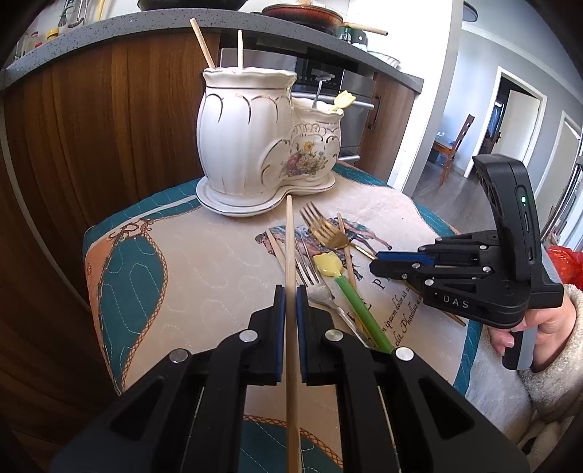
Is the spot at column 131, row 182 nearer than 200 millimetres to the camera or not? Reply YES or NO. NO
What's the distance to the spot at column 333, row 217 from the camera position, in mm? 264 millimetres
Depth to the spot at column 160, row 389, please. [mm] 48 millimetres
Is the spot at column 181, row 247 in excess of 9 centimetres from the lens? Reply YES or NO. YES
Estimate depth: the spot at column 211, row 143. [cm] 17.1 centimetres
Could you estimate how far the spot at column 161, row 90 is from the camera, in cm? 30.0 centimetres
